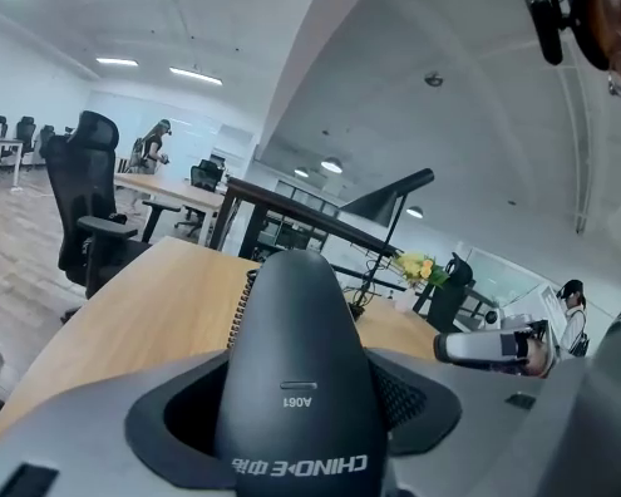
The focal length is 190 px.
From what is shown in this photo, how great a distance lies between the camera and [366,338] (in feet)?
1.619

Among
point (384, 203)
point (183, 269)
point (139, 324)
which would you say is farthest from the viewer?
point (384, 203)

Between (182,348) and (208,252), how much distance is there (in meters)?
0.409

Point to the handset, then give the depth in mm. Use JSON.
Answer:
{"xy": [296, 402], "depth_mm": 63}

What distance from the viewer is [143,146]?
6.539 ft

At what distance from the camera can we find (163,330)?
230mm

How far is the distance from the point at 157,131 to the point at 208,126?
2458 mm

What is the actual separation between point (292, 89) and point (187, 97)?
3.968m

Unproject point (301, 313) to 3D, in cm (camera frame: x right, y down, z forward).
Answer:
(-0.4, 3.5, 9.8)

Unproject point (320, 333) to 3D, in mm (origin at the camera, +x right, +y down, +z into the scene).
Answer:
(6, 43, 91)

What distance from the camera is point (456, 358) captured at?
0.132 meters

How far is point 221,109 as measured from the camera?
3.922 metres

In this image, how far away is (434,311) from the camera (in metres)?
1.030

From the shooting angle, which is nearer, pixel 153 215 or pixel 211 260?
pixel 211 260

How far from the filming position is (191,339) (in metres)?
0.246

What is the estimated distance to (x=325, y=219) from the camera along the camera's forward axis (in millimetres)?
891

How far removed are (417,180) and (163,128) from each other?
3340 millimetres

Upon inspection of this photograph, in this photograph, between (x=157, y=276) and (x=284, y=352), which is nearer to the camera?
(x=284, y=352)
